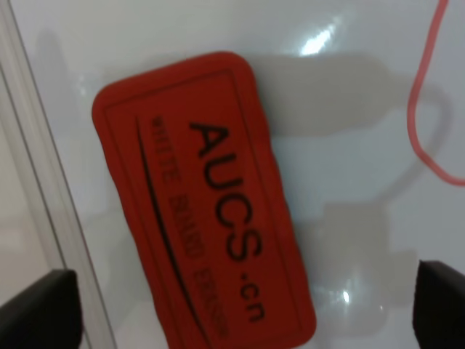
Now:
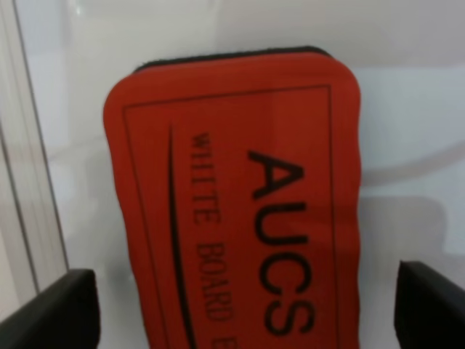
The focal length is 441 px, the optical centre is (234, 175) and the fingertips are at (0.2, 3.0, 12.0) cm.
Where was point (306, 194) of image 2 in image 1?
[233, 147]
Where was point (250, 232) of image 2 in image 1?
[202, 182]
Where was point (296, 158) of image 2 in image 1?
[221, 123]
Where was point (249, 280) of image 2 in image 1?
[210, 220]
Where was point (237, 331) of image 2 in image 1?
[209, 263]
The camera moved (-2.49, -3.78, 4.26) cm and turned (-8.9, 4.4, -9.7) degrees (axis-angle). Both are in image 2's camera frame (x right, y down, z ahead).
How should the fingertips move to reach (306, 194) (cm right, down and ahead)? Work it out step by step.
In image 1: (233, 147)
Lens distortion: small
With the camera's turn undone = (233, 147) rotated by (8.9, -4.4, 9.7) degrees = (210, 74)
Shift in y = 74 - 194 = -120 px
Pixels from centre = 74 - 175 = -101 px
Depth = (focal length · move down - pixels from centre · move ahead) / shift = (441 · (-3.78) - (-101) · 4.26) / (-120) = (-1666.98 - (-430.26)) / (-120) = -1236.72 / (-120) = 10.3 cm
Right of the camera = (x - centre x) · depth / focal length = (306 - 234) · 10.3 / 441 = 1.7 cm
Down from the camera = (y - centre y) · depth / focal length = (194 - 175) · 10.3 / 441 = 0.4 cm
From the fingertips = (right, down, depth) - fingertips = (1.7, 0.4, 10.3) - (0.2, 3.0, 12.0) = (1.5, -2.6, -1.7) cm
Would the fingertips close on that exact spot? no
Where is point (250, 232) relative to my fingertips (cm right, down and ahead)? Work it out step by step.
In image 1: (202, 182)
Lens distortion: small
With the camera's turn undone = (202, 182) rotated by (8.9, -4.4, 9.7) degrees = (172, 105)
Shift in y = 105 - 232 = -127 px
Pixels from centre = 105 - 175 = -70 px
Depth = (focal length · move down - pixels from centre · move ahead) / shift = (441 · (-3.78) - (-70) · 4.26) / (-127) = (-1666.98 - (-298.2)) / (-127) = -1368.78 / (-127) = 10.8 cm
Right of the camera = (x - centre x) · depth / focal length = (250 - 234) · 10.8 / 441 = 0.4 cm
Down from the camera = (y - centre y) · depth / focal length = (232 - 175) · 10.8 / 441 = 1.4 cm
From the fingertips = (right, down, depth) - fingertips = (0.4, 1.4, 10.8) - (0.2, 3.0, 12.0) = (0.2, -1.6, -1.2) cm
Would the fingertips close on that exact spot? no
